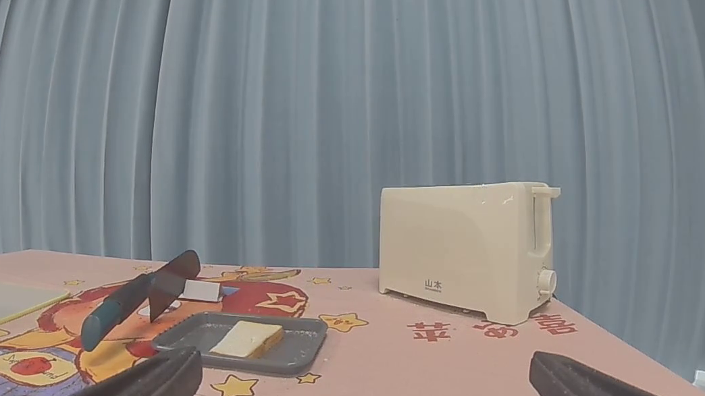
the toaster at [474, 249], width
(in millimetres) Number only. 148
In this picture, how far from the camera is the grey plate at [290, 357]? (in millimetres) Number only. 293
